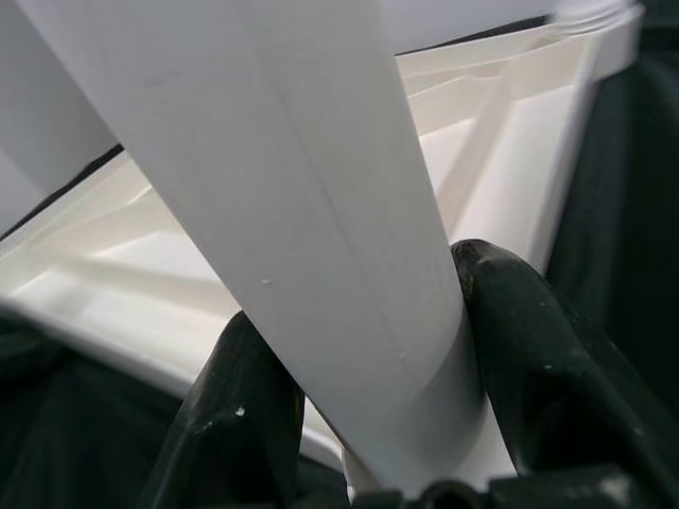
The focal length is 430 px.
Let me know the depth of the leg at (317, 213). 56 mm
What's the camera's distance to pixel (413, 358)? 64 mm
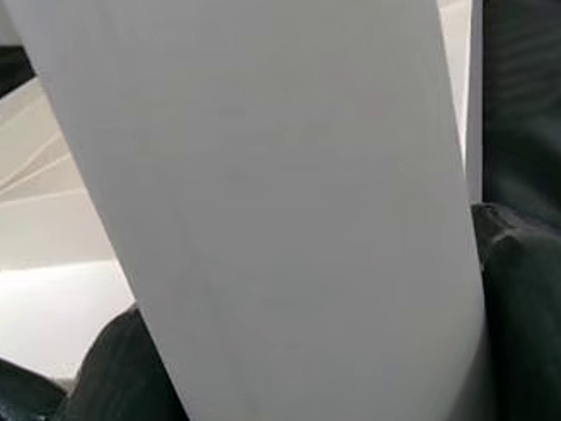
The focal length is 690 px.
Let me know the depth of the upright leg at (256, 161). 57 mm
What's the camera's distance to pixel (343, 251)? 60 mm
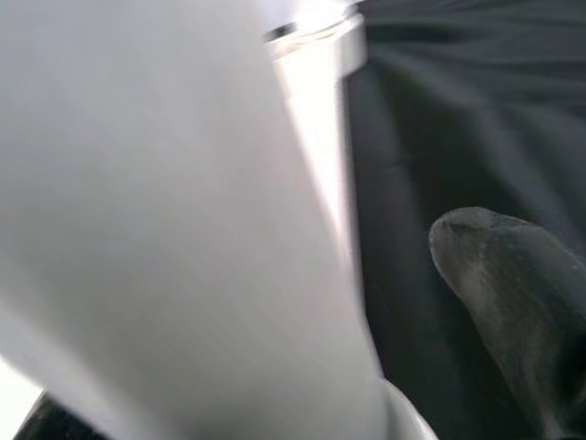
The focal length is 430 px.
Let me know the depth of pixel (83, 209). 58 mm
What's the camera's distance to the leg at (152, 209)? 66 mm
